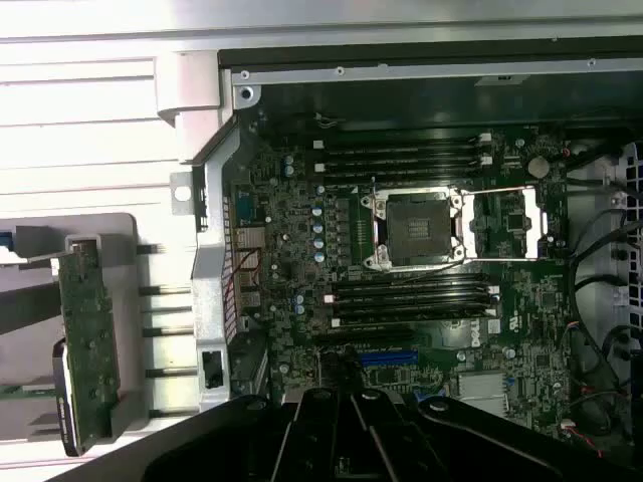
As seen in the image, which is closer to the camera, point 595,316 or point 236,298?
point 236,298

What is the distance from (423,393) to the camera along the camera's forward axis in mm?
368

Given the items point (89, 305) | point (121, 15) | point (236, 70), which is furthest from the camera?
point (121, 15)

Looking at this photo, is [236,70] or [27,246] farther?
[27,246]

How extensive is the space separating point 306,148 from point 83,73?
0.223 m

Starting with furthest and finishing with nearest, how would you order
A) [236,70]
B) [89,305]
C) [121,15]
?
1. [121,15]
2. [89,305]
3. [236,70]

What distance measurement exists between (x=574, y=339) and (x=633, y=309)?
6.3 cm

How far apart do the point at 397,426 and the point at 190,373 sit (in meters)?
0.333

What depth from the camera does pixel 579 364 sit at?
37.2cm

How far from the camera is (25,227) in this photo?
0.336m

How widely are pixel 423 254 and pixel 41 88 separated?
15.26 inches

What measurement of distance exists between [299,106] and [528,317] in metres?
0.283

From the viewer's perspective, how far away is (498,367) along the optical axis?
14.55 inches

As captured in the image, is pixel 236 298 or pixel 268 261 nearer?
pixel 236 298

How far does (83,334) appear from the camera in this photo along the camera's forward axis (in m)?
0.309

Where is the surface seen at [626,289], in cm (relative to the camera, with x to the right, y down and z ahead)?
(29.5, 4.2, 37.7)

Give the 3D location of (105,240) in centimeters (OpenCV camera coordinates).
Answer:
(-18.4, -0.4, 33.6)

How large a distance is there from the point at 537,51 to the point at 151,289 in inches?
14.00

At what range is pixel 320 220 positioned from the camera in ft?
1.173

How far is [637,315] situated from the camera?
0.368m

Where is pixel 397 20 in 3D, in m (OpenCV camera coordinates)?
(0.072, -0.211, 0.368)

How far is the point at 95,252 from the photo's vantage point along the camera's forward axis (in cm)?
32.9

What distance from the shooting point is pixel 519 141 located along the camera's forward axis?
360mm
